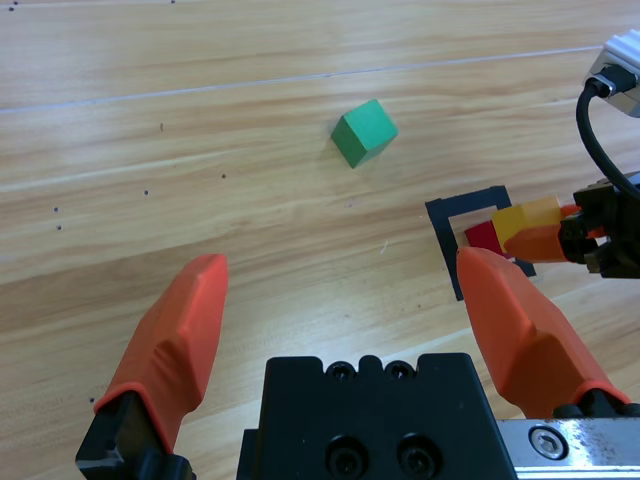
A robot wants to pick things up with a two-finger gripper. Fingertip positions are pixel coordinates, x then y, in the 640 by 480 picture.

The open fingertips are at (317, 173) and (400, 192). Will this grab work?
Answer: No

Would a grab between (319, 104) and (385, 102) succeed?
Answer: No

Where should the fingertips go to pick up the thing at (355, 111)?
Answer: [[327, 131], [390, 144]]

